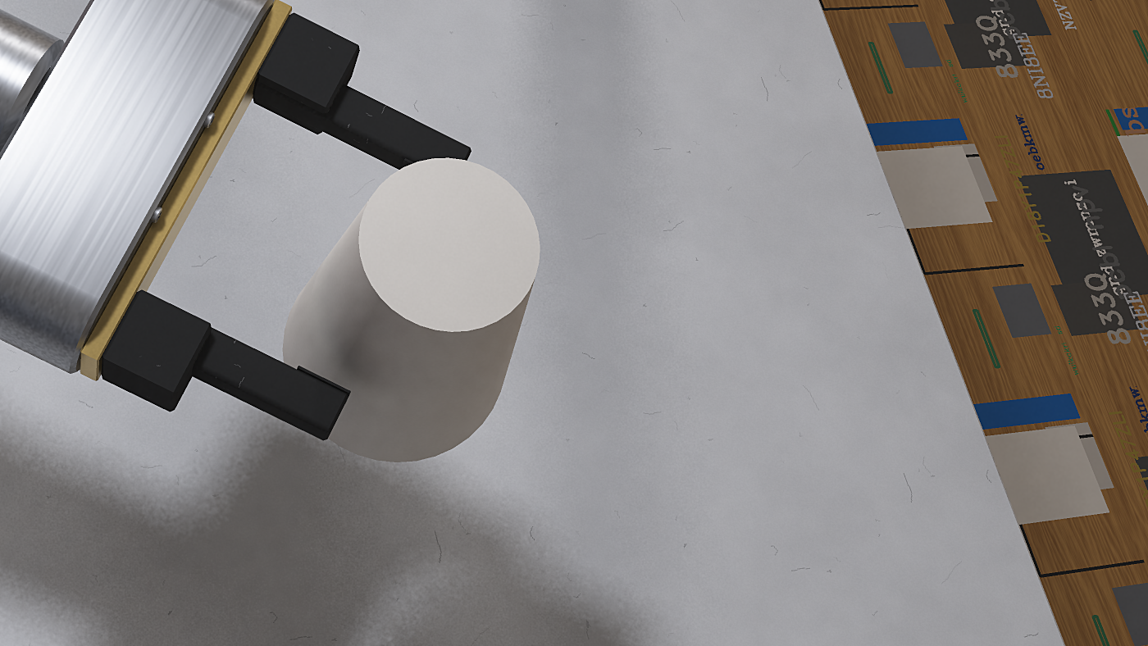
### The cup at (419,309) and pixel (1070,56): distance? Roughly is fine. Reply in plain English.
Straight-line distance, the cup at (419,309) to pixel (1070,56): 61 inches.

### The cup at (419,309) or pixel (1070,56), farther from camera? Reply in plain English.
Comparing pixel (1070,56) and the cup at (419,309), the more distant object is pixel (1070,56).

### Am I right that pixel (106,161) is closer to the camera than pixel (667,238), or not?
Yes

### What's the distance to pixel (211,357) from the camera position? Roughly is fine. Reply in plain English.
The range from the camera to pixel (211,357) is 26 inches.

### Please estimate how far pixel (667,238) lies from pixel (160,171). Roughly is fine. Reply in plain English.
The Euclidean distance from pixel (667,238) to pixel (160,171) measures 15 inches.

### How much farther into the scene does pixel (375,167) lie than pixel (160,171)? Roughly is fine. Reply in plain English.
Relative to the camera, pixel (375,167) is deeper than pixel (160,171) by 13 inches.

### How far is pixel (531,264) from me, looking through this camera? Roughly is fine. Reply in plain English.
The range from the camera to pixel (531,264) is 25 inches.

